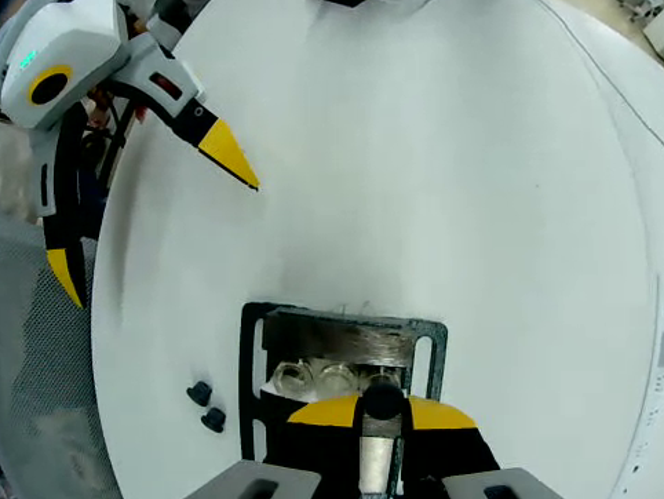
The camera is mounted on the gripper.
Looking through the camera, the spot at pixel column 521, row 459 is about 15.2 cm away.
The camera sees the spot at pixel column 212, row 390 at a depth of 18.8 cm.
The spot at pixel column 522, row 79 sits 20.5 cm from the camera.
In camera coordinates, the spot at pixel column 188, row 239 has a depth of 20.9 cm.
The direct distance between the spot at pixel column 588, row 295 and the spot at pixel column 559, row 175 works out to 10.5 cm.
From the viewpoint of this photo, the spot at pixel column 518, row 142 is 19.4 cm away.
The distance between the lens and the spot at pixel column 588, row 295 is 16.7 cm.
